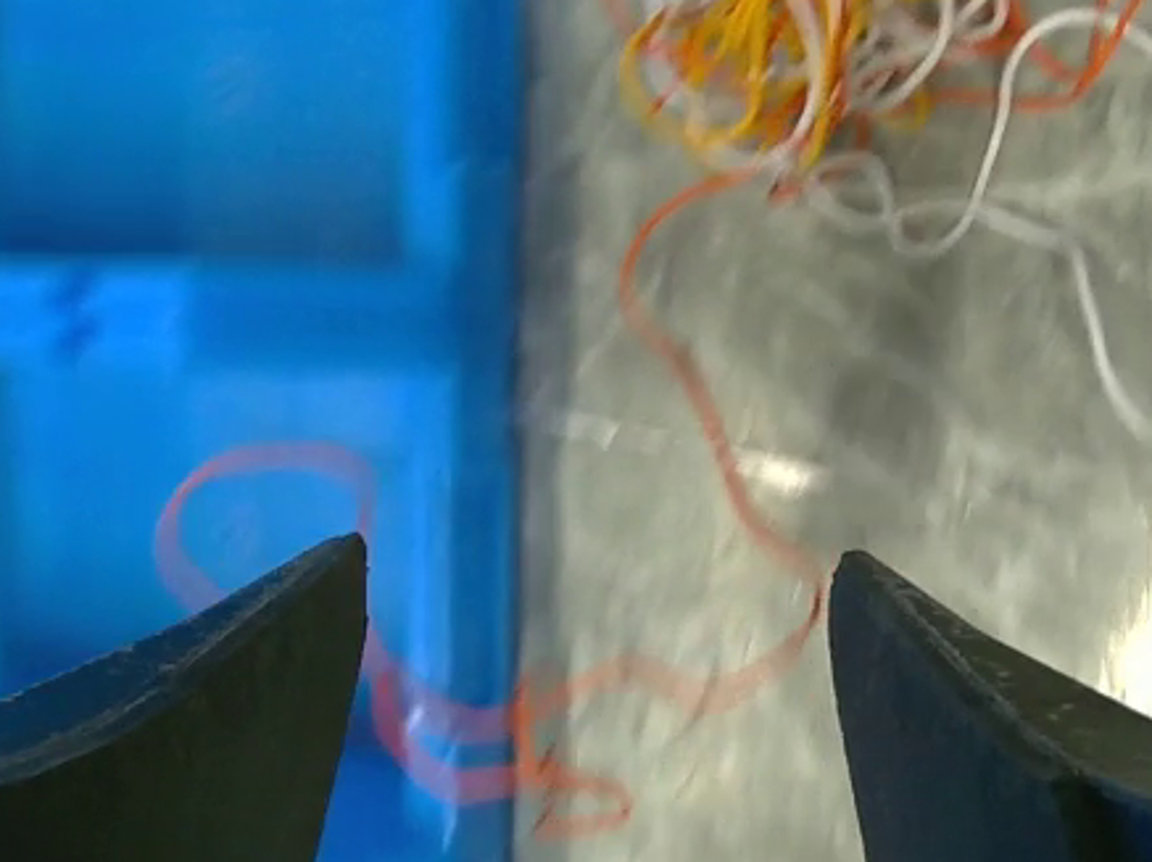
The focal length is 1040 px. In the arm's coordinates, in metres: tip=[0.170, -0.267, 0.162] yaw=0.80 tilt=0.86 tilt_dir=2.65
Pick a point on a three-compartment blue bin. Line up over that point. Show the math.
Three-compartment blue bin: at (162, 98)
Where the gripper would land: (787, 475)
Gap right in the picture ≈ -0.215 m
Gap up in the picture ≈ 0.121 m
Picture right, in the arm's axes = (cos(yaw), sin(yaw)) = (cos(0.80), sin(0.80)) = (0.697, 0.717)
Picture up, in the arm's axes = (-sin(yaw), cos(yaw)) = (-0.717, 0.697)
Move = gap right * picture right + gap up * picture up = -0.215 * (0.697, 0.717) + 0.121 * (-0.717, 0.697) = (-0.237, -0.070) m
Goal = tip + move = (0.170, -0.267) + (-0.237, -0.070) = (-0.067, -0.337) m
Length of the move = sqrt((-0.237)^2 + (-0.070)^2) = 0.247 m
Lined up already (within 0.02 m)? 0.247 >= 0.02, so no
